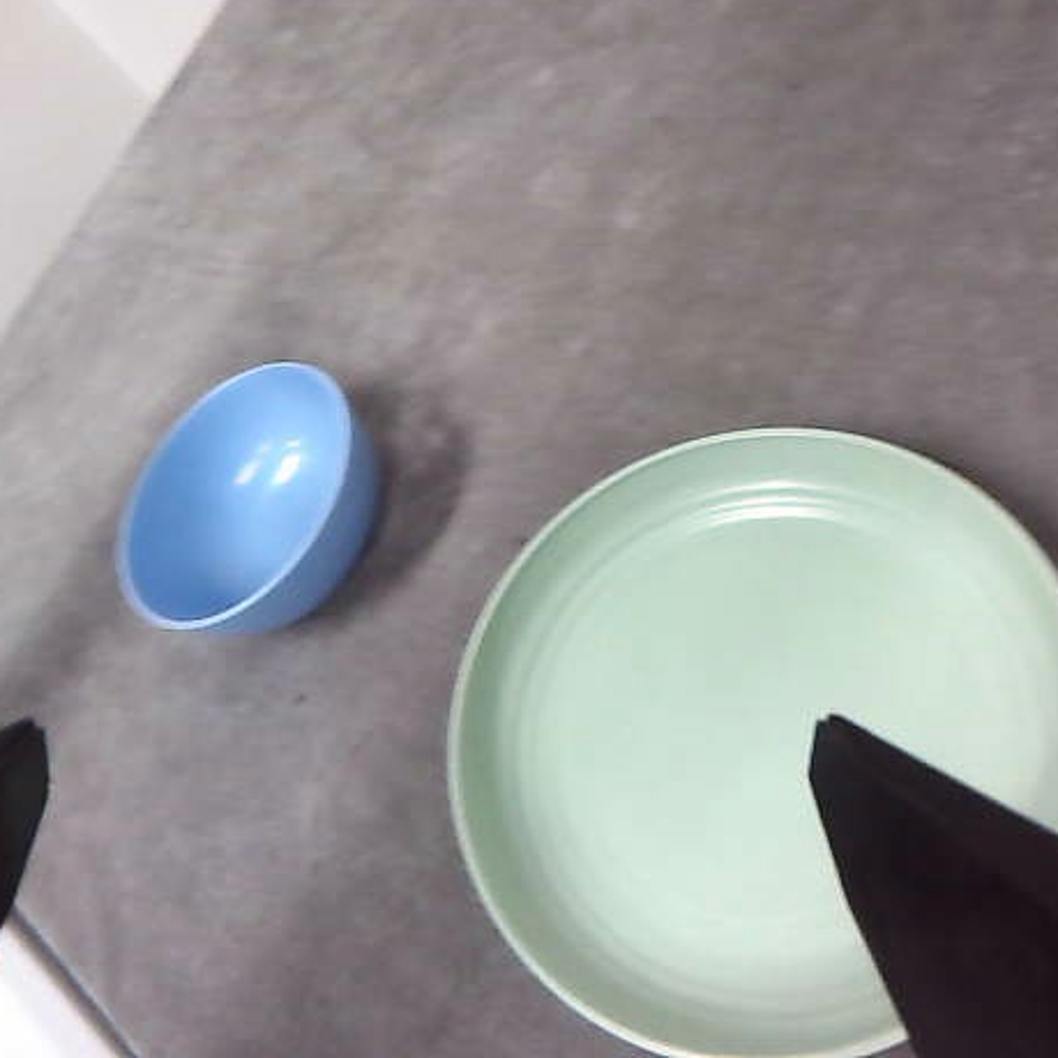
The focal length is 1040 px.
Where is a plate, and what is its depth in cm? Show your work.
Pixel: (775, 731)
Edges: (542, 980), (986, 496)
Span in the image = √((986 - 542)² + (980 - 496)²) = 657 px
Real span ≈ 19.5 cm
Depth = focal length · real span / span in the image = 1040 · 19.5 / 657 = 30.9 cm
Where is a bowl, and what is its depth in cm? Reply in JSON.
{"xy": [245, 501], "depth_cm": 52.7}
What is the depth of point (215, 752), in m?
0.470
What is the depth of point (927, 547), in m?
0.331
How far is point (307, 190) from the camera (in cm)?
65.3
